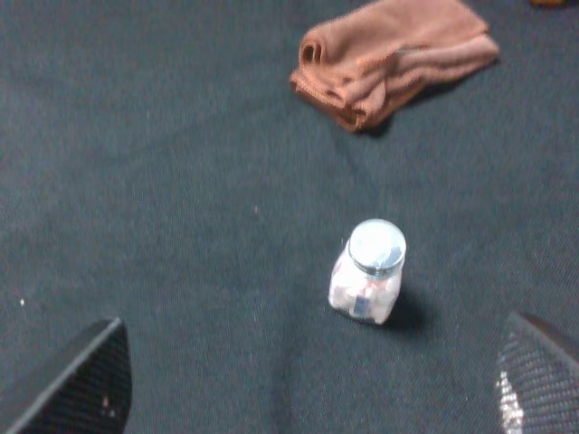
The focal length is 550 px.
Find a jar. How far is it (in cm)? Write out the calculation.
Location: (366, 271)
Endpoints: (338, 260), (402, 278)
Size in the image = √((402 - 338)² + (278 - 260)²) = 66 px
Physical size ≈ 3.9 cm
Distance from the camera = focal length · physical size / size in the image = 550 · 3.9 / 66 = 32.5 cm
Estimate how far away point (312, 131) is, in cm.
45.0
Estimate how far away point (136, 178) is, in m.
0.424
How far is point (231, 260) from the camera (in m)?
0.389
